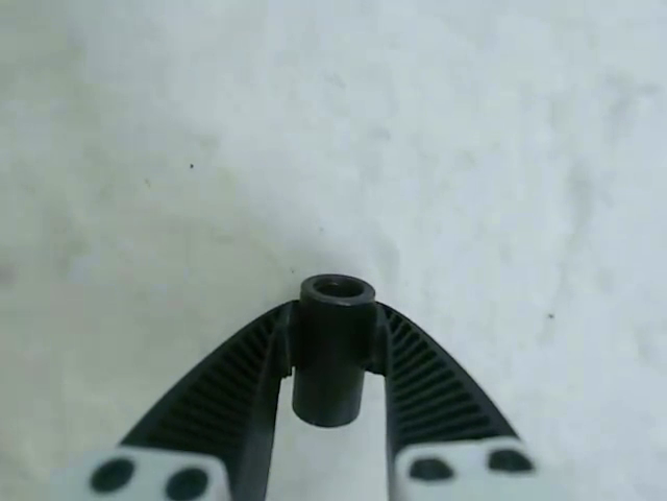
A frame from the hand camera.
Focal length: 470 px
Operator: Looking at this photo, is the point at (475, 367) or the dark cylindrical sleeve @ (334, 360) farther from where the picture was taken?
Robot: the point at (475, 367)
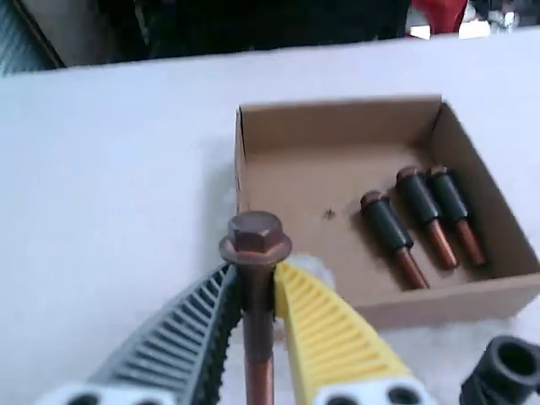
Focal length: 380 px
Operator: Looking at this photo, is the bolt @ (255, 245) or the point at (444, 267) farther from where the picture was taken?
Robot: the point at (444, 267)
